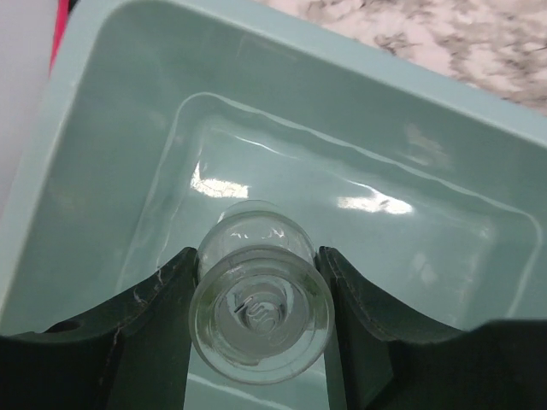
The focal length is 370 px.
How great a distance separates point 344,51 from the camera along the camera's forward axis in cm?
13.5

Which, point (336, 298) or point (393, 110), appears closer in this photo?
point (336, 298)

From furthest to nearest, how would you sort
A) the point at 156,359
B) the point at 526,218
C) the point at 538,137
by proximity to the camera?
1. the point at 526,218
2. the point at 538,137
3. the point at 156,359

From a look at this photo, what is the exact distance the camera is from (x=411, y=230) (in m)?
0.280

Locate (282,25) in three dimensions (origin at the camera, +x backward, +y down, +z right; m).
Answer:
(-0.134, -0.065, 0.003)

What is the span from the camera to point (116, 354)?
6.3 centimetres

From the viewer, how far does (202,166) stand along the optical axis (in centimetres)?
27.4

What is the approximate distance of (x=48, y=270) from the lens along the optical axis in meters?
0.156

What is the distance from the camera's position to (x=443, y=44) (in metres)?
0.279

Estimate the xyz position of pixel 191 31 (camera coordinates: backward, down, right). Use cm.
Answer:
(-14.7, -6.9, -3.3)

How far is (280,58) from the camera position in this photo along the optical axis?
147mm

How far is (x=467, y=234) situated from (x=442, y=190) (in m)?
0.055

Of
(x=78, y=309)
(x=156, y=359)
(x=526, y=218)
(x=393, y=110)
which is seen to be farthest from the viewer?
(x=526, y=218)

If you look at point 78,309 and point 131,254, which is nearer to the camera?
point 78,309

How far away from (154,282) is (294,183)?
0.607ft

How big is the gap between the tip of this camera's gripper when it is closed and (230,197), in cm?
13.4

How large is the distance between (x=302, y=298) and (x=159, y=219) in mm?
185

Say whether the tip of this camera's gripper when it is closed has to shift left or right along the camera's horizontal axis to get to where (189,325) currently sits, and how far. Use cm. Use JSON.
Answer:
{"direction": "left", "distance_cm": 2.0}

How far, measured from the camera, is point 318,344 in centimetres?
10.7

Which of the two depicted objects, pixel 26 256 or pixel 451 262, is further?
pixel 451 262

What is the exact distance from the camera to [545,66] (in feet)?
0.923

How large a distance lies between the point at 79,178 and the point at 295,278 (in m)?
0.106

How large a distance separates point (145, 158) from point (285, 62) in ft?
0.344

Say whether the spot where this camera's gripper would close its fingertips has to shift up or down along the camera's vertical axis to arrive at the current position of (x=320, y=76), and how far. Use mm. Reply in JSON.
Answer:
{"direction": "up", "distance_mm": 73}

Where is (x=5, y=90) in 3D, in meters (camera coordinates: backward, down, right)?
(-0.231, -0.071, -0.167)

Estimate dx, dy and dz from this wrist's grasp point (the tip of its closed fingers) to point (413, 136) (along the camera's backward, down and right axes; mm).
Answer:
(-31, -54, 73)

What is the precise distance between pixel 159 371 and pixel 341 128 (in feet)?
0.534
